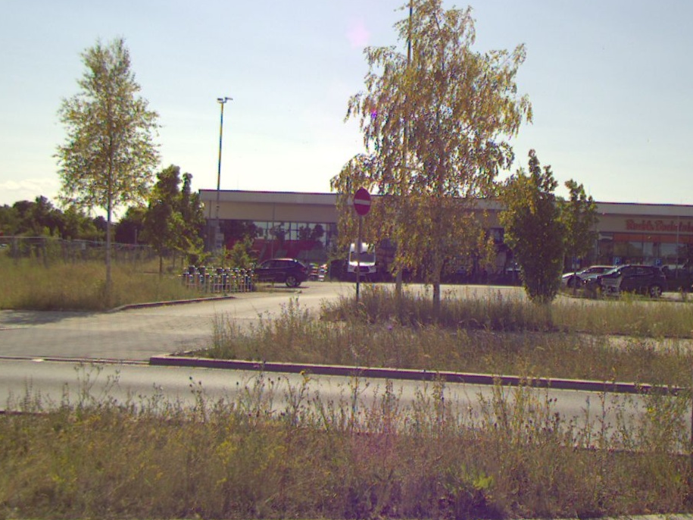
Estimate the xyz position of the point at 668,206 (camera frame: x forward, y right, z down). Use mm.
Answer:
(57225, 25300, -4023)

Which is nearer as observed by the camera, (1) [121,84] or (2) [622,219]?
(1) [121,84]

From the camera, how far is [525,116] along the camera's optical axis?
1856 cm

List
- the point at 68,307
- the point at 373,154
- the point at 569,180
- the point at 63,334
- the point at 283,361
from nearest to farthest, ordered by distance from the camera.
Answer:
1. the point at 283,361
2. the point at 63,334
3. the point at 68,307
4. the point at 373,154
5. the point at 569,180

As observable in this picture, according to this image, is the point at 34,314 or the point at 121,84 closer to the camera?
the point at 34,314

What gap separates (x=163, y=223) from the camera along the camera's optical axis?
34331mm

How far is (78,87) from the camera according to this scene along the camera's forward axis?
20185mm

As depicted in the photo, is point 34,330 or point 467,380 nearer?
point 467,380

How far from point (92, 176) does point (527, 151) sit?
41.5 feet

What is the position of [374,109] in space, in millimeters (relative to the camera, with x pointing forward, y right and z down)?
(19062, 741, -3702)

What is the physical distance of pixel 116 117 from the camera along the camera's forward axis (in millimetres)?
20148

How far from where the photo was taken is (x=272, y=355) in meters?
10.4

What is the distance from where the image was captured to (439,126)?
55.3 feet

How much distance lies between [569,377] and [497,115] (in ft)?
31.7

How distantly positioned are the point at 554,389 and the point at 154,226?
28.0 meters

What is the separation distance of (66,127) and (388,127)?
868 cm

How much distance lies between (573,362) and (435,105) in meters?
9.37

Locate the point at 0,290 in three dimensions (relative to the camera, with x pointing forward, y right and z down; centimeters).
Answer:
(1832, -825, 70)

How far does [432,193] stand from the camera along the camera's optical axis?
59.0 feet

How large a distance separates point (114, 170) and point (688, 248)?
198ft

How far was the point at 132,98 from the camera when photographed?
2021cm

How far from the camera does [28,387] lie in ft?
25.5

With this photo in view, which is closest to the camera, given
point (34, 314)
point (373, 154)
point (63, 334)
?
point (63, 334)
